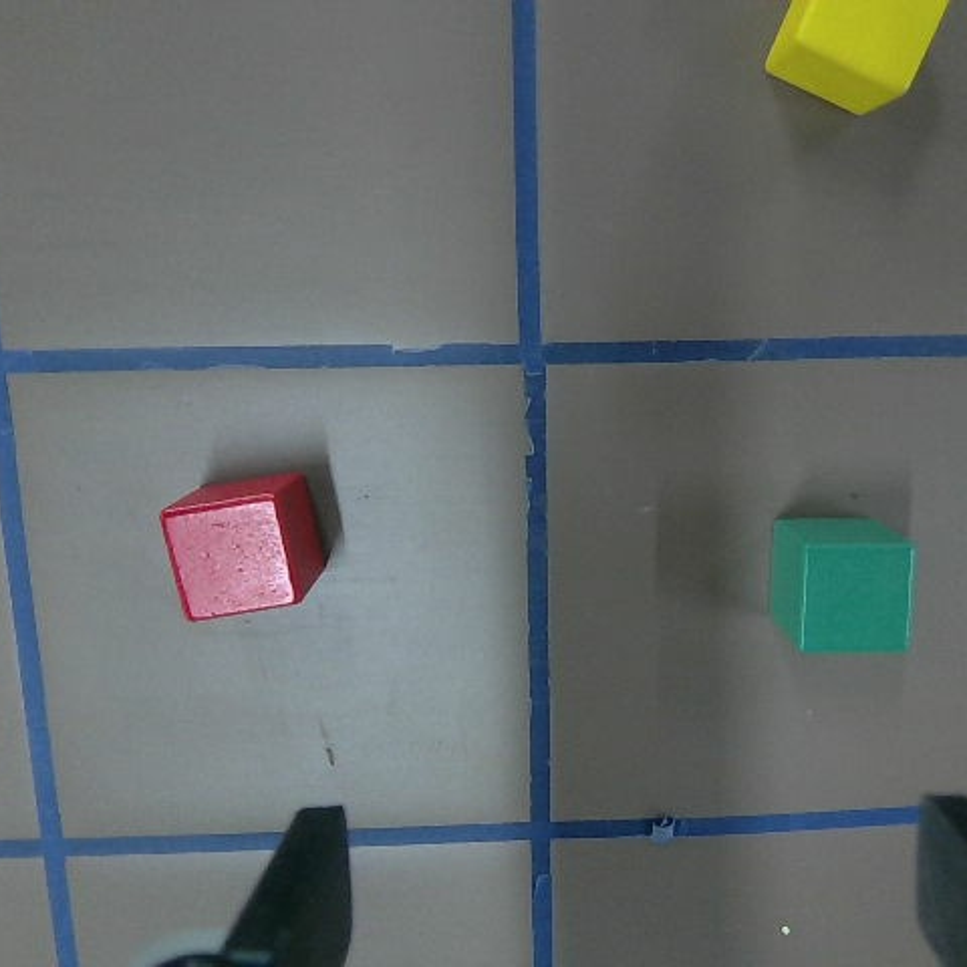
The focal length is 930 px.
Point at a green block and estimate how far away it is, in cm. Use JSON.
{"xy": [841, 569], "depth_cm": 39.9}
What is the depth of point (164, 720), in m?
0.45
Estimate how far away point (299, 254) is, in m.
0.41
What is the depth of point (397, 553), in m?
0.44
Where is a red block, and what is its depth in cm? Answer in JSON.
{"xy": [246, 548], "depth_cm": 38.3}
